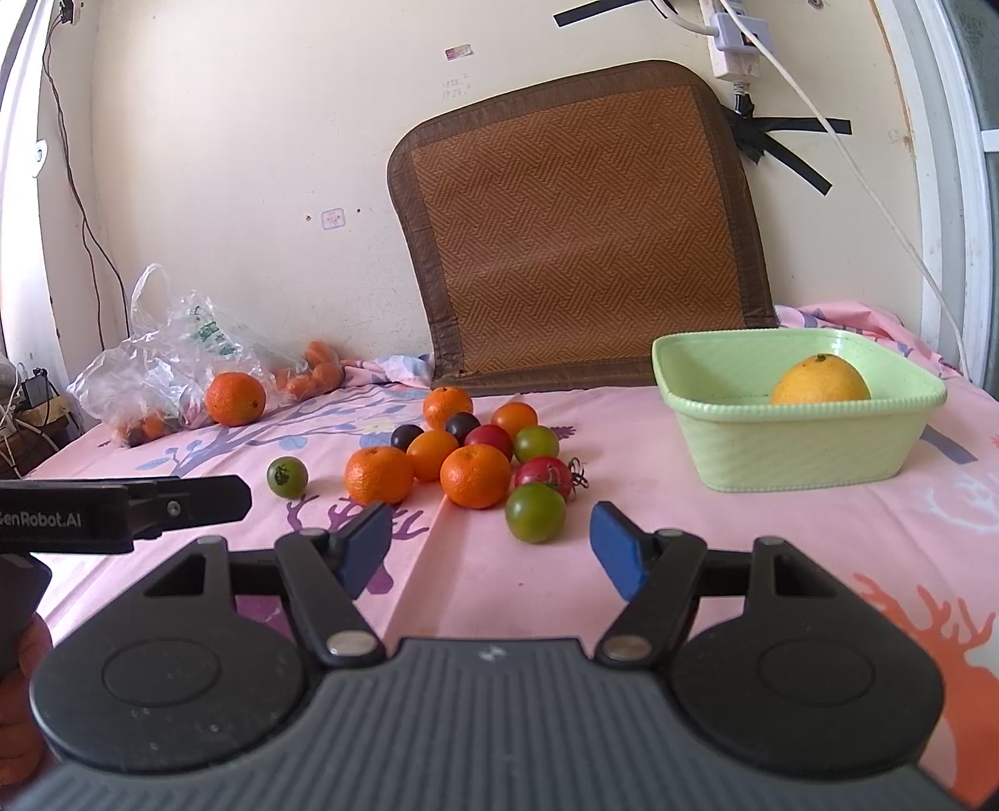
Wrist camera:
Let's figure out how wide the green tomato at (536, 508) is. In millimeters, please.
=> 28 mm.
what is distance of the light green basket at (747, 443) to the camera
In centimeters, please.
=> 19.3 cm.
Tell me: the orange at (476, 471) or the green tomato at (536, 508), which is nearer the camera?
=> The green tomato.
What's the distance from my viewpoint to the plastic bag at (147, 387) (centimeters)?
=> 49.1 cm.
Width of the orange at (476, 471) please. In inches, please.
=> 1.5 in.
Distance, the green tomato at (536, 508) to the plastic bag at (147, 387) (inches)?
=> 21.7 in.
